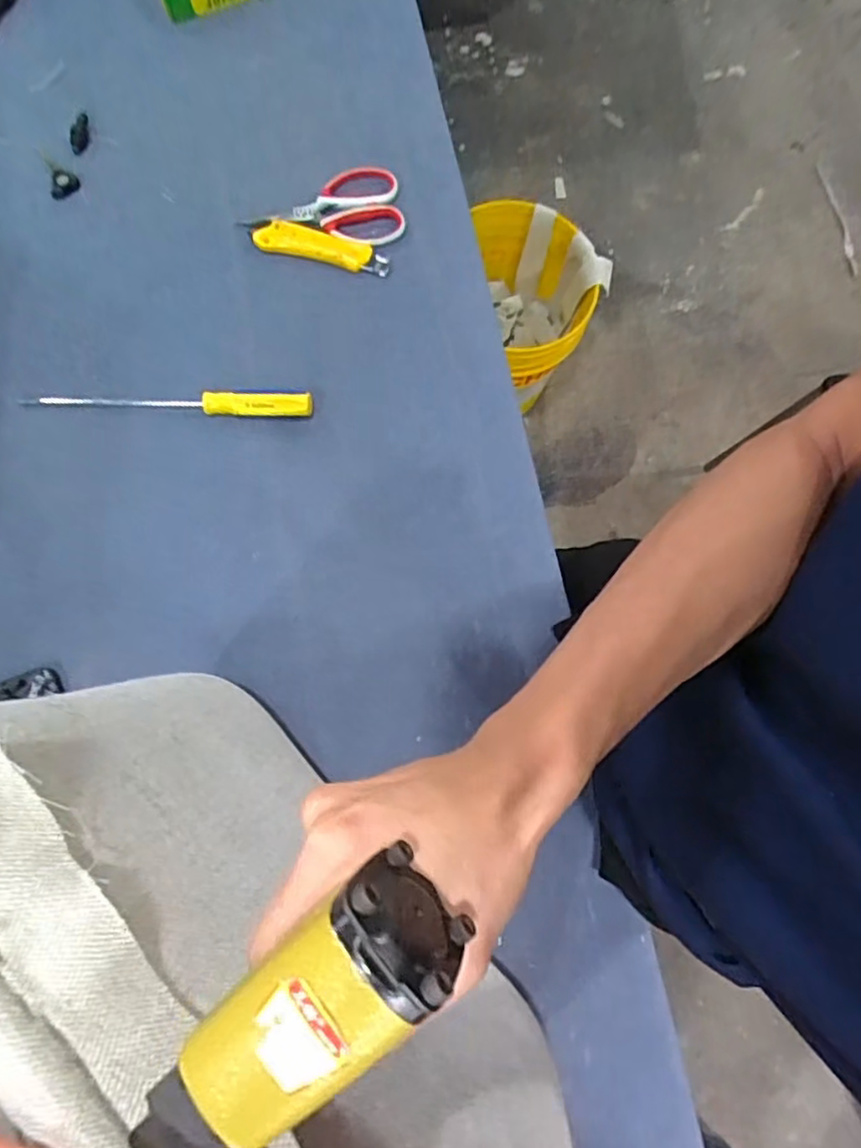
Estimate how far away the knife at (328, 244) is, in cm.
73.9
